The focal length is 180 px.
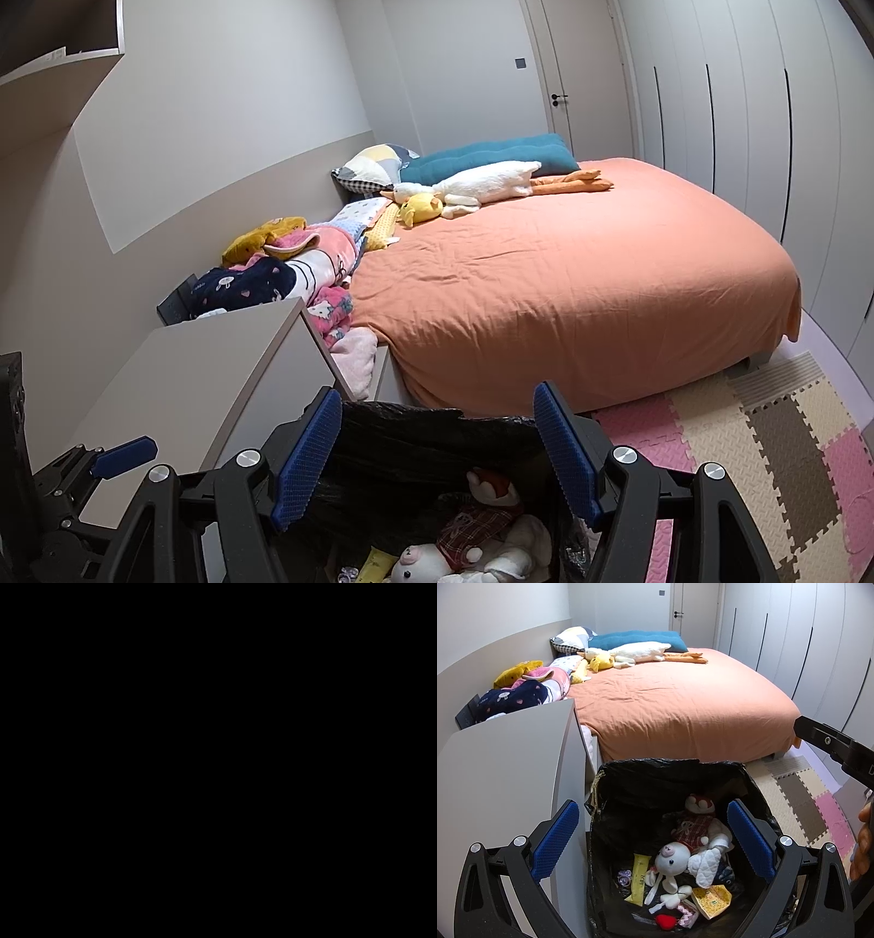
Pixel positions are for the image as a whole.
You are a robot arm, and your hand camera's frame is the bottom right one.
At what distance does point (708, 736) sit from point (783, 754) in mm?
939

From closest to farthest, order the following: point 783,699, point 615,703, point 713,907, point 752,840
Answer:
1. point 752,840
2. point 713,907
3. point 615,703
4. point 783,699

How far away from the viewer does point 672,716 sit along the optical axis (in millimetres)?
900

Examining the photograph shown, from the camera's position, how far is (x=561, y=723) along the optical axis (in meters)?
0.33

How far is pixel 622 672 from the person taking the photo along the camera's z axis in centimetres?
125.0

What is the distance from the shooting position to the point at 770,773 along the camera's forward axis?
3.983ft

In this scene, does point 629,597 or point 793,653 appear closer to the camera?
point 793,653

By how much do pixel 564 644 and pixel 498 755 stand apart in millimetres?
1625

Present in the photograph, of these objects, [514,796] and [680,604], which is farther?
[680,604]

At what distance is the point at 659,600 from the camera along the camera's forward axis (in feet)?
6.72

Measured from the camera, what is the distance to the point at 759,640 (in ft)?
5.91

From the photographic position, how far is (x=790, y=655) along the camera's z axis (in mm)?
1419

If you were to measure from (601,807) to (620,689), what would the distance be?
90.9 centimetres

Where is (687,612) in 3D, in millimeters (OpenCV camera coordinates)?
(536, -2404, 2248)

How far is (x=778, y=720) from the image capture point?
3.324 feet

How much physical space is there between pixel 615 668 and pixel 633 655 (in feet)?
0.67

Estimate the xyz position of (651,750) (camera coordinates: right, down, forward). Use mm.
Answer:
(-19, -52, 928)

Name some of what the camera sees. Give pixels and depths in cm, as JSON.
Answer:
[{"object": "orange bed", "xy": [677, 708], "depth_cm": 94.1}, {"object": "black bag", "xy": [671, 773], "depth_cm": 37.0}, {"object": "long white goose plush", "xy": [638, 652], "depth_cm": 138.2}, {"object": "grey cabinet", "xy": [498, 779], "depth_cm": 22.7}, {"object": "white plush rabbit", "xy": [672, 862], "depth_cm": 35.7}, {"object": "small yellow duck plush", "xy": [601, 661], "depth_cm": 126.4}]
